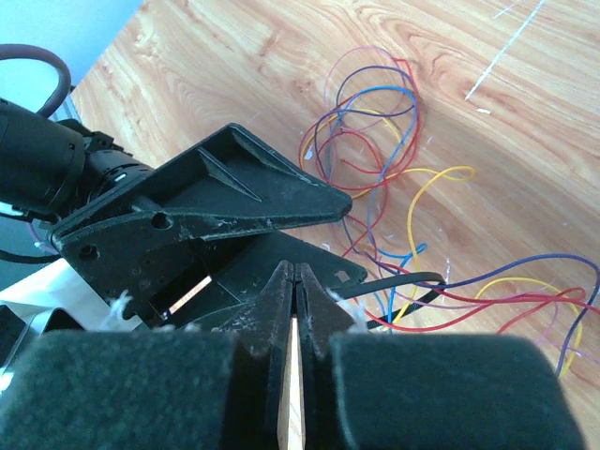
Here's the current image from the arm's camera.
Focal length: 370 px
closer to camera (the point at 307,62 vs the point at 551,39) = The point at 551,39.
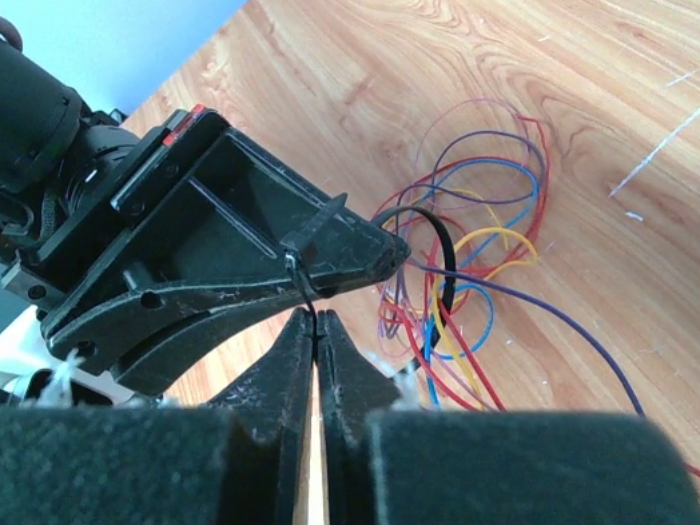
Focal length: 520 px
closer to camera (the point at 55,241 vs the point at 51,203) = The point at 55,241.
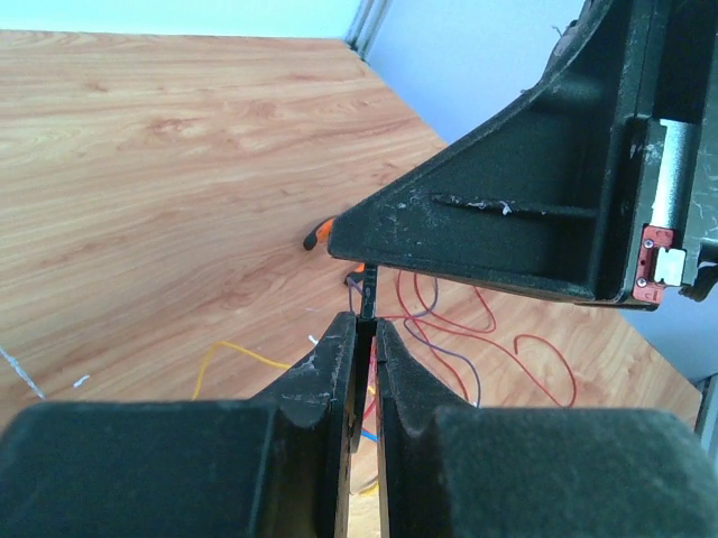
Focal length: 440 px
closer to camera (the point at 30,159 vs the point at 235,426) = The point at 235,426.
